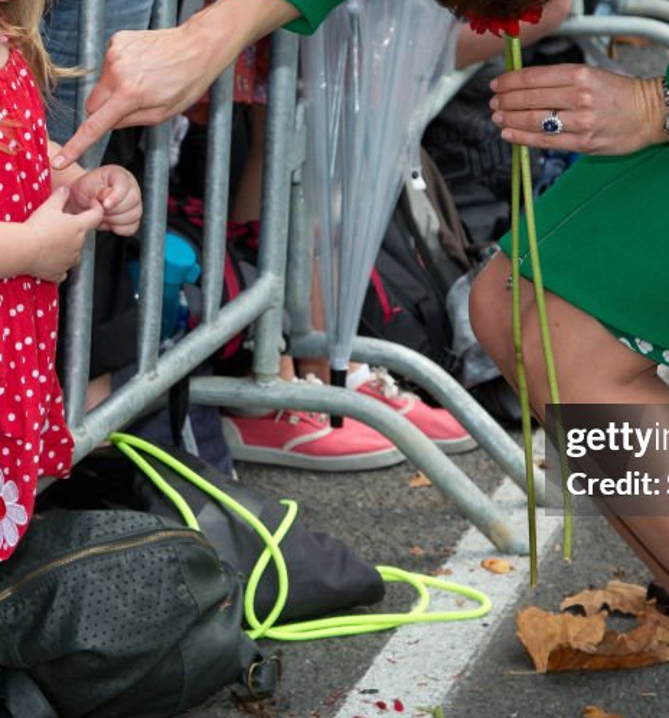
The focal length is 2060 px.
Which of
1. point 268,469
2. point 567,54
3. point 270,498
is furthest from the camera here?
point 567,54

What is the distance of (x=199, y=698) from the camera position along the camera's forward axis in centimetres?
316

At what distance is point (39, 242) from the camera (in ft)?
9.16

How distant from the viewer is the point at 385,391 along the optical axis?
4356 mm

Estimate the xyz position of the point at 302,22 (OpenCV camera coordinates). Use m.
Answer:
(-0.05, -0.49, 3.00)

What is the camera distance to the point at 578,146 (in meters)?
2.66

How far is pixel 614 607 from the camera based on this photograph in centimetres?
355

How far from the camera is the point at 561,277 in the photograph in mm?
2657

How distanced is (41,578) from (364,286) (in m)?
1.03

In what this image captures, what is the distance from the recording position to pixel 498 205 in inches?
201

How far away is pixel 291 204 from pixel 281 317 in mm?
219

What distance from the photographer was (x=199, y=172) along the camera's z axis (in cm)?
429

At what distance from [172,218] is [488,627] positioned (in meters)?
1.09

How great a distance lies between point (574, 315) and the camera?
2.66m

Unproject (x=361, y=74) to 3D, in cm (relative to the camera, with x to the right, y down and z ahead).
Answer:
(5, -53, 383)

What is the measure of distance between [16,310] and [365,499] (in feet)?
4.41

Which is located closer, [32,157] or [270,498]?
[32,157]

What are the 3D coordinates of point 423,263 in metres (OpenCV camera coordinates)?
(0.20, -0.21, 4.63)

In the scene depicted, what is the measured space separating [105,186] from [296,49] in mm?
865

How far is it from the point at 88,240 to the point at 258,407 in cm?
87

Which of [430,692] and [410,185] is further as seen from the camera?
[410,185]

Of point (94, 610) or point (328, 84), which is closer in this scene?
point (94, 610)

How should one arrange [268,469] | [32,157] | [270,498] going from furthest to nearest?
[268,469] > [270,498] > [32,157]
